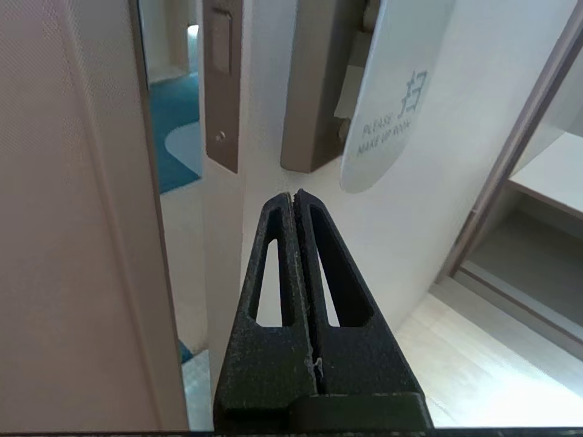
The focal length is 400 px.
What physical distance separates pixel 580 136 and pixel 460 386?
925 mm

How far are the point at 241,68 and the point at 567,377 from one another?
131.2cm

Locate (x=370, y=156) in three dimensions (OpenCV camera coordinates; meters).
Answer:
(0.045, -0.036, 0.236)

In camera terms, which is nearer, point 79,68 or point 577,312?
point 79,68

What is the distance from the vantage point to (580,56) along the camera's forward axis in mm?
930

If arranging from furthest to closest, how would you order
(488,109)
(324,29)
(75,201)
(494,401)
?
(494,401) → (488,109) → (75,201) → (324,29)

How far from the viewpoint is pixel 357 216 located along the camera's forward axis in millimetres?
445

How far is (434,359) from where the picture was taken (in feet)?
3.683

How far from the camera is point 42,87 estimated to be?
218 millimetres

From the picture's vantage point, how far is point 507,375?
43.73 inches

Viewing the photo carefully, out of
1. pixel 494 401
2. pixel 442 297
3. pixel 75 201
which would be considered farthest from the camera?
pixel 442 297

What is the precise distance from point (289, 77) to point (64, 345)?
311 mm

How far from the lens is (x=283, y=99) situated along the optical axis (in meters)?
0.226

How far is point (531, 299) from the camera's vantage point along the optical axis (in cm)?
125.5

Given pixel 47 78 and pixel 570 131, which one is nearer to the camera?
pixel 47 78

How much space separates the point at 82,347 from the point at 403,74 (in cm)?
35.7

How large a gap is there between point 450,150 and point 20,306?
0.605 m

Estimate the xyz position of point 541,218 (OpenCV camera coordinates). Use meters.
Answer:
(0.924, 0.001, 1.542)

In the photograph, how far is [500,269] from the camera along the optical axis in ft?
4.406

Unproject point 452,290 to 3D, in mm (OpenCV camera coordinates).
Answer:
(522, 238, 1330)

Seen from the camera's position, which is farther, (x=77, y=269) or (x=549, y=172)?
(x=549, y=172)

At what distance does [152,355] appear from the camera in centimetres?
40.5

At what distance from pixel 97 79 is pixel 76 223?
113mm
